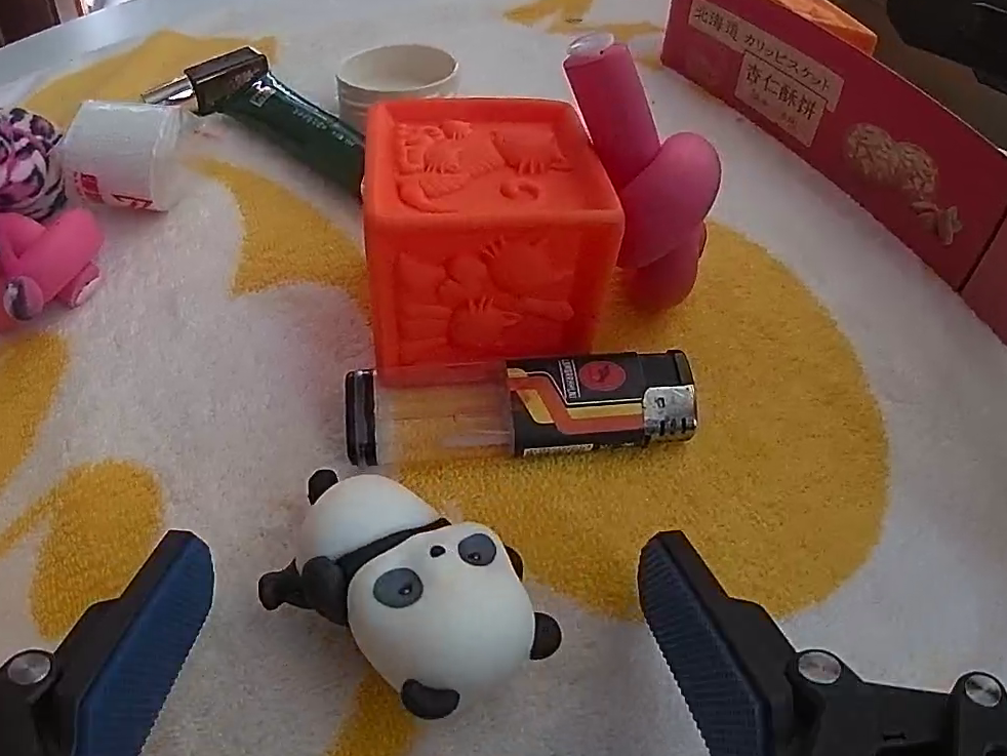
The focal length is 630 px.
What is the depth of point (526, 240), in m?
0.126
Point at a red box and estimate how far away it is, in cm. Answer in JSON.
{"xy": [935, 183], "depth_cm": 17.4}
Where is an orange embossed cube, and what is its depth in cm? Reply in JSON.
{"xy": [491, 206], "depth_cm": 12.6}
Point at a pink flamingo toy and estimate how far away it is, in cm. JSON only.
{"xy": [668, 183], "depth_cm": 12.8}
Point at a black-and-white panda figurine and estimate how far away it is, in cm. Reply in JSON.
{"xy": [428, 595], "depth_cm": 9.6}
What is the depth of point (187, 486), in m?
0.139
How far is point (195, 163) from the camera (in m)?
0.230
